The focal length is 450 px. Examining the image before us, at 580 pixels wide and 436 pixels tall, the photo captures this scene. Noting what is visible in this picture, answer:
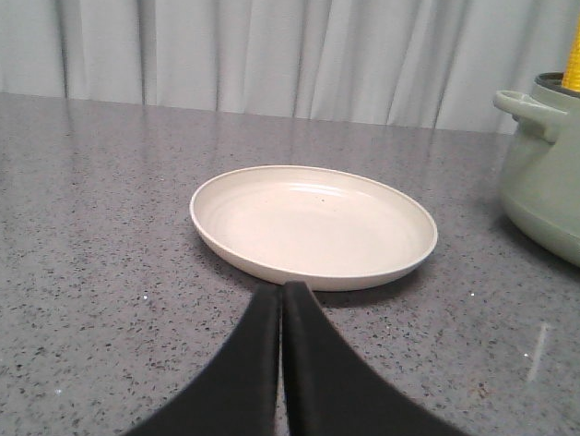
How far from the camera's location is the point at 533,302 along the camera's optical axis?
0.336 meters

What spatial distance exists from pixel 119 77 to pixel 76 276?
0.512 meters

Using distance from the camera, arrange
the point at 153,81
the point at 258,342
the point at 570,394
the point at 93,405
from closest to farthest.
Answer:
the point at 258,342, the point at 93,405, the point at 570,394, the point at 153,81

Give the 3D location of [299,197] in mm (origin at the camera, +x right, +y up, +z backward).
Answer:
(9, 20, -436)

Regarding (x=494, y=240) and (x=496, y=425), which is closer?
(x=496, y=425)

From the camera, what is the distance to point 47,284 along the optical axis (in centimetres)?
29.8

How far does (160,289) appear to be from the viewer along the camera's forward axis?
0.998 ft

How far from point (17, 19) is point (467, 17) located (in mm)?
695

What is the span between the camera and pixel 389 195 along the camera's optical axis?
0.426m

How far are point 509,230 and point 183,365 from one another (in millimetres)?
333

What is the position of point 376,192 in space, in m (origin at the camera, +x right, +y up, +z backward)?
(0.083, 0.024, -0.436)

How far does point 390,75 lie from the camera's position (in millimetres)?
754

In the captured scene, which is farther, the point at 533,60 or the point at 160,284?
the point at 533,60

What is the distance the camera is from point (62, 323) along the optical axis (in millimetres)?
267

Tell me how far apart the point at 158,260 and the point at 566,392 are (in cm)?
26.8

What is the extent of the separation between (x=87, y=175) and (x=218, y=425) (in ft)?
1.489

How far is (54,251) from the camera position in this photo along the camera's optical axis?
333mm

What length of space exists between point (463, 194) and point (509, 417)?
1.029 feet

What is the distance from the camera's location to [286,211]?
413 millimetres

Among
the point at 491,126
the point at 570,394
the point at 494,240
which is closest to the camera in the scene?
the point at 570,394

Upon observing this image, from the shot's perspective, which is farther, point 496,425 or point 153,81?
point 153,81

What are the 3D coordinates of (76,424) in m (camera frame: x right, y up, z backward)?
(-0.097, -0.094, -0.210)

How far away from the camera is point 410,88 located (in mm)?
750
